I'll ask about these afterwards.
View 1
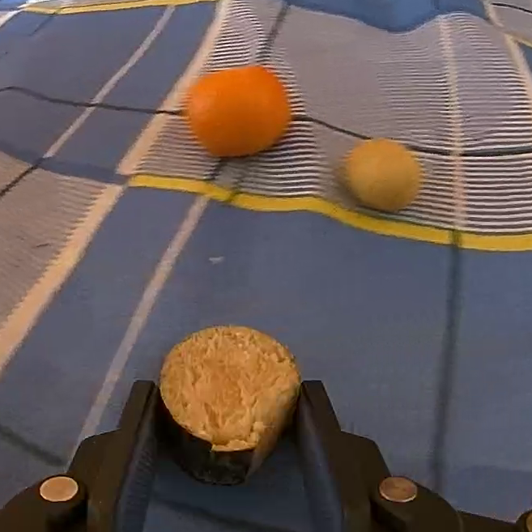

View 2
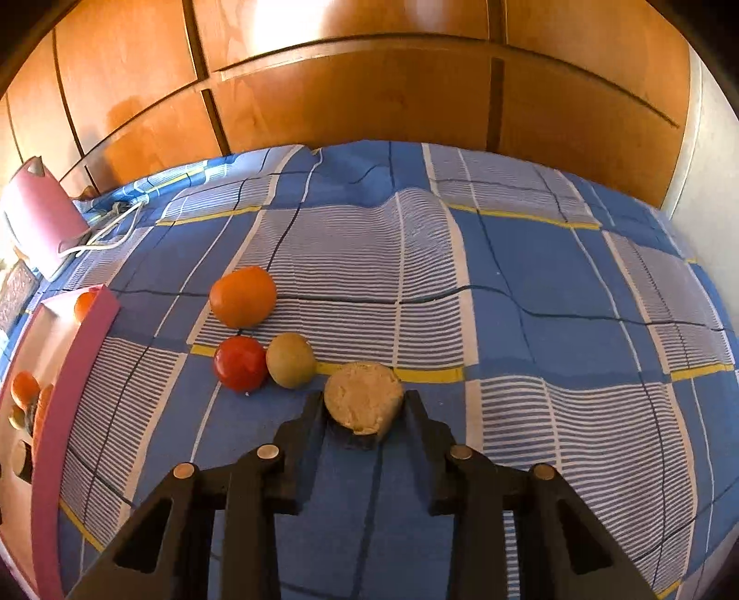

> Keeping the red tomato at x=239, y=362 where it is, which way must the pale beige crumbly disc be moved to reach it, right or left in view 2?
Left
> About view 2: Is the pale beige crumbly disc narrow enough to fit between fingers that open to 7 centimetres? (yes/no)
Yes
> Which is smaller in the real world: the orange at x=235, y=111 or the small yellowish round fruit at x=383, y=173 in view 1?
The small yellowish round fruit
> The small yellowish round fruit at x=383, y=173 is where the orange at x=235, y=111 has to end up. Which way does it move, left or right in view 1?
Right
